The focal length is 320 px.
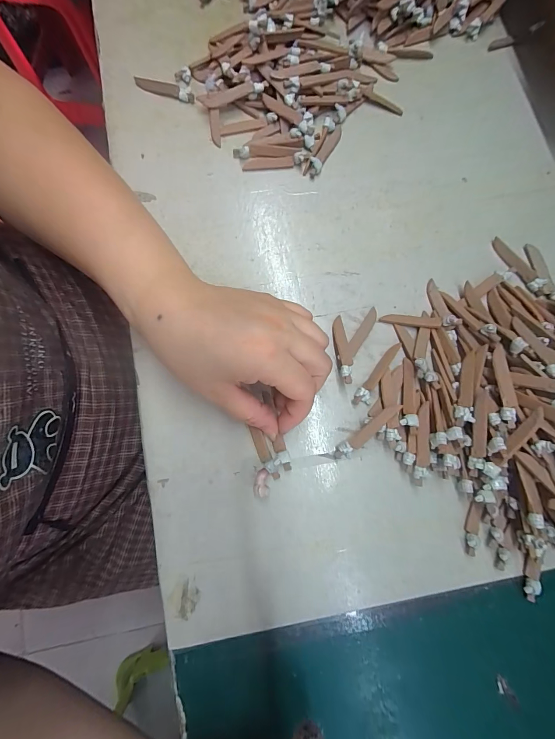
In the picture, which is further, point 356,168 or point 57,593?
point 57,593

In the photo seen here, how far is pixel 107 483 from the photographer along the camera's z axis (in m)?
0.331

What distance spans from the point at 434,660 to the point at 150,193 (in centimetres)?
41.8

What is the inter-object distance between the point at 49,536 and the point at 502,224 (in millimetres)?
495

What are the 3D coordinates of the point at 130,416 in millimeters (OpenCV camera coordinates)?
(-154, 49, 336)

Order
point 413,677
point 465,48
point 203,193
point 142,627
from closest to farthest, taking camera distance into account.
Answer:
point 413,677 < point 203,193 < point 465,48 < point 142,627

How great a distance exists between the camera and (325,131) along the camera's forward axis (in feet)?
0.935

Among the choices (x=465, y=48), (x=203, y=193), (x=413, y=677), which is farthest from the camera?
(x=465, y=48)

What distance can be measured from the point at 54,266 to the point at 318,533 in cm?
35.4

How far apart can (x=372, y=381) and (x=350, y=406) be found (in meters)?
0.025

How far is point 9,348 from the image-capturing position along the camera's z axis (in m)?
0.207

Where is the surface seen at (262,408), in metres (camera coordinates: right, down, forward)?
(-0.010, 0.027, 0.223)

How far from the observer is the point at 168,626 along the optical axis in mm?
220

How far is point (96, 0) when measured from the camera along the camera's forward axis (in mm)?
323

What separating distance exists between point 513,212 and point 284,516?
0.317 metres

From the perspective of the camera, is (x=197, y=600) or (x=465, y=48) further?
(x=465, y=48)

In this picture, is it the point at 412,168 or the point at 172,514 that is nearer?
the point at 172,514

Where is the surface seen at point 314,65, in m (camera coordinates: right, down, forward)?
(0.033, -0.266, 0.281)

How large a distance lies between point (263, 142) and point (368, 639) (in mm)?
398

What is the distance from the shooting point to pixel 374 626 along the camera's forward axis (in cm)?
22.0

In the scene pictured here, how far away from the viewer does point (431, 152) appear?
0.944ft

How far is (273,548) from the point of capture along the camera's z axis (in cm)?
22.8

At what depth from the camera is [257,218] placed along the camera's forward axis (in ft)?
0.910
